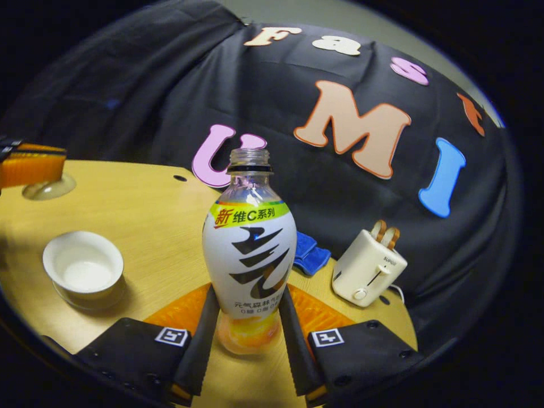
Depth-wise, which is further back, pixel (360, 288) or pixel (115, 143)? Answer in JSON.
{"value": "pixel (115, 143)"}
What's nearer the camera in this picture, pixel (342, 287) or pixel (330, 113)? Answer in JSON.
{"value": "pixel (342, 287)"}
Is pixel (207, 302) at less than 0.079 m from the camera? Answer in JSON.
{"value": false}
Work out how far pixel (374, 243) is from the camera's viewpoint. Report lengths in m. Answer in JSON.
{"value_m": 0.355}
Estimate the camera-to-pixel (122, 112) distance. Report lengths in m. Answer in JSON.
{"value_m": 0.594}
